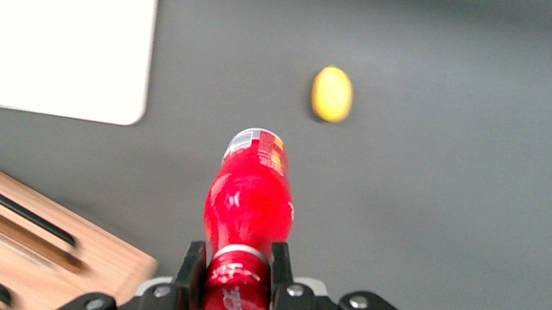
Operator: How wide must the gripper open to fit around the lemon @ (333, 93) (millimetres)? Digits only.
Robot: 65
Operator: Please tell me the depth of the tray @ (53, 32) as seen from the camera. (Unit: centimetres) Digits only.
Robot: 58.4
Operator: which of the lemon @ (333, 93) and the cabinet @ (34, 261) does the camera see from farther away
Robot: lemon
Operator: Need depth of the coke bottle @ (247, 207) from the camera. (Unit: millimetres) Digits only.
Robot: 171
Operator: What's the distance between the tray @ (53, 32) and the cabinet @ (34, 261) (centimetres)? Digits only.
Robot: 35.1
